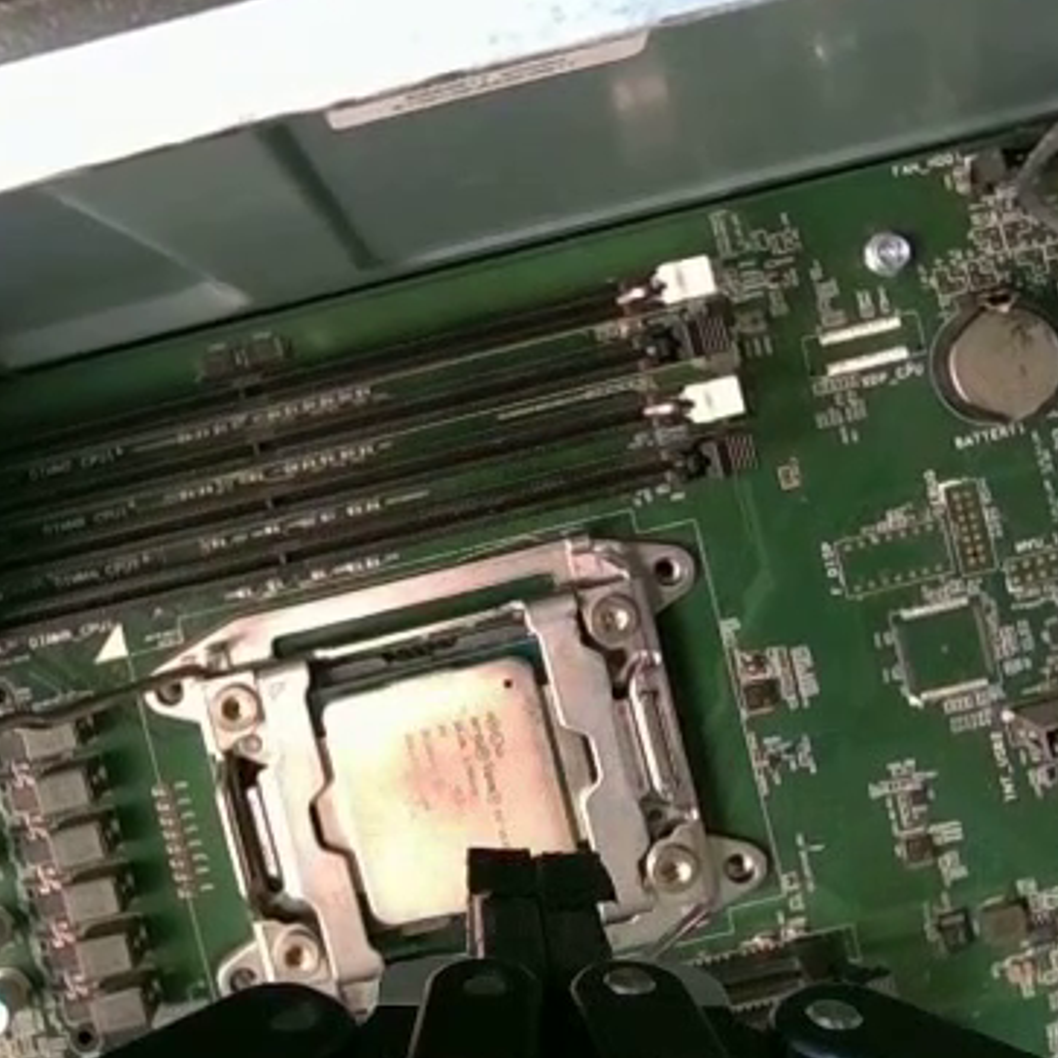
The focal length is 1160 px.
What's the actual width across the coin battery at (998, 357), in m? Best guess: 0.022 meters.
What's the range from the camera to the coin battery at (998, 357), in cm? I'd estimate 20.2 centimeters.
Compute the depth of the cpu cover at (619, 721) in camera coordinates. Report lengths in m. I'd estimate 0.203 meters.
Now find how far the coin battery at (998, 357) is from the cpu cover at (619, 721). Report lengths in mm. Straight line: 93 millimeters.
